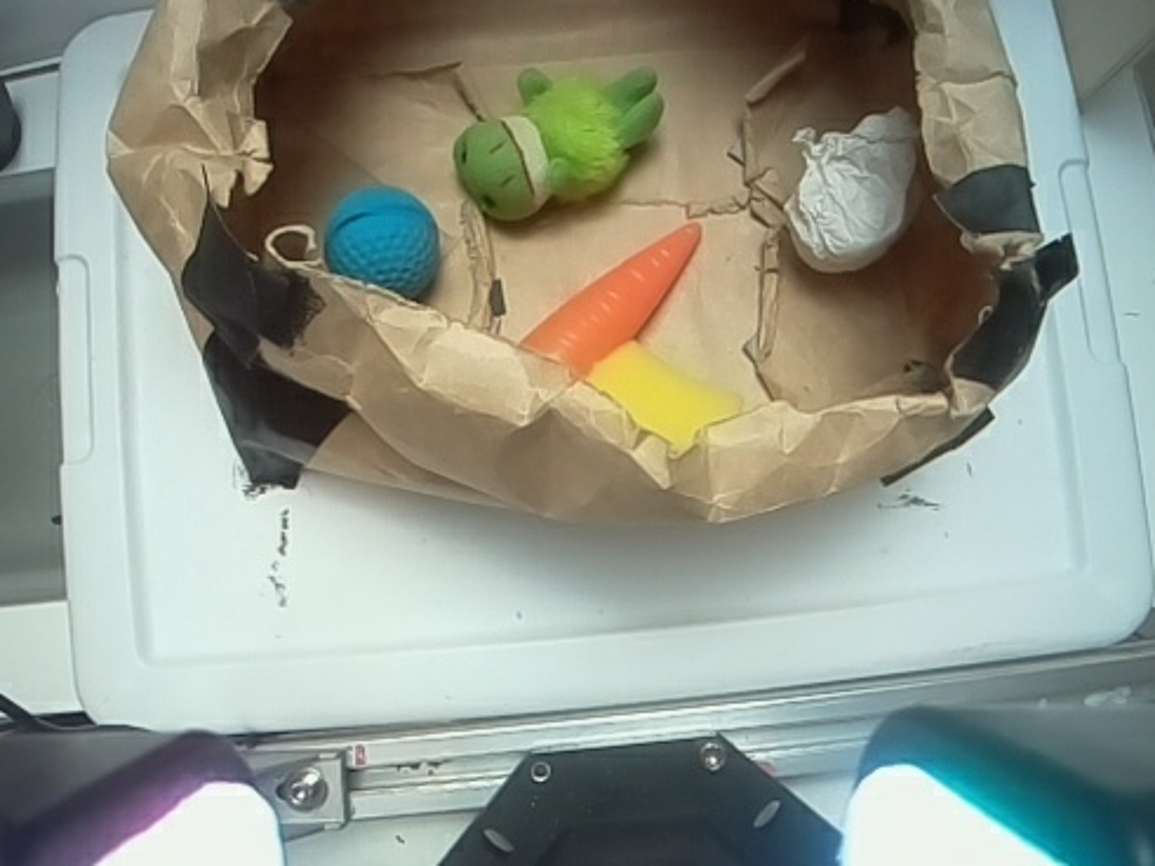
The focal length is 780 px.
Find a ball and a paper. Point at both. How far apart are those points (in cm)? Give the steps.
Ball: at (386, 236), depth ≈ 27.0 cm
Paper: at (852, 191), depth ≈ 25.4 cm
Difference in the image plane ≈ 15.8 cm
Depth difference = 27.0 - 25.4 = 1.6 cm
Total distance = √(difference in the image plane² + depth difference²) = √(15.8² + 1.6²) = 15.9 cm
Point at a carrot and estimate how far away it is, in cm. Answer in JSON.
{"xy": [615, 297], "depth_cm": 29.1}
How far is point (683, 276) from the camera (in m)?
0.305
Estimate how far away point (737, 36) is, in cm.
31.2
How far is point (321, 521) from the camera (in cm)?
29.6
